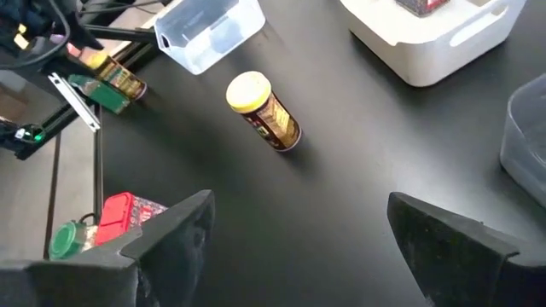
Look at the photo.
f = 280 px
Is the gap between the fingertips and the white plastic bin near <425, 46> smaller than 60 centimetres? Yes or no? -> Yes.
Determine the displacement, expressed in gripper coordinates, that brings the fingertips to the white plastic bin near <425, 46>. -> Right by 13.3 centimetres, up by 6.2 centimetres and forward by 19.2 centimetres.
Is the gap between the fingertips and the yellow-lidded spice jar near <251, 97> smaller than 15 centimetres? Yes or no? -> No.
